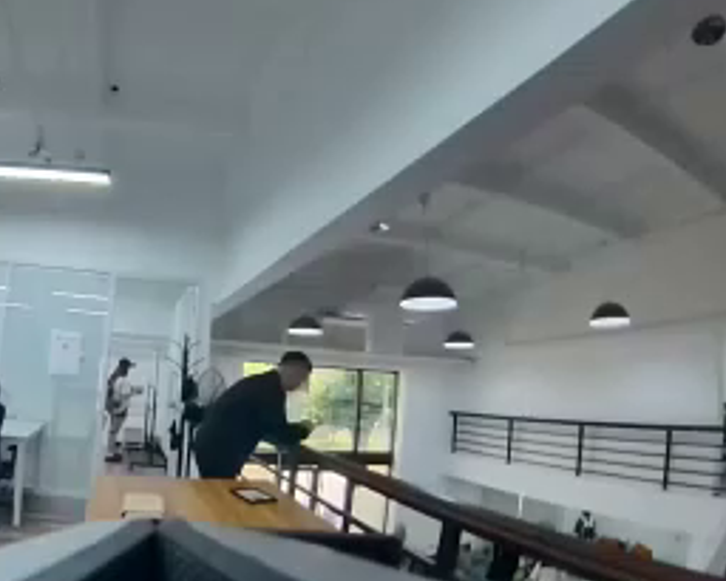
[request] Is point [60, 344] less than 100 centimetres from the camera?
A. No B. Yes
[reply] A
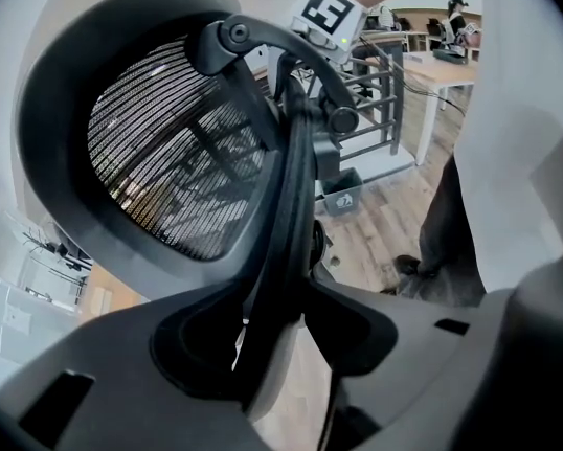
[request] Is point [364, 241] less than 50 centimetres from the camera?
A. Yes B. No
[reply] B
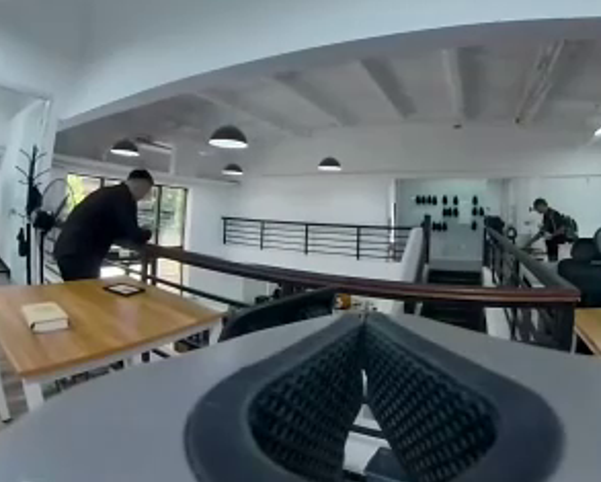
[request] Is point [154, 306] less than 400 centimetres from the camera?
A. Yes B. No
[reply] A
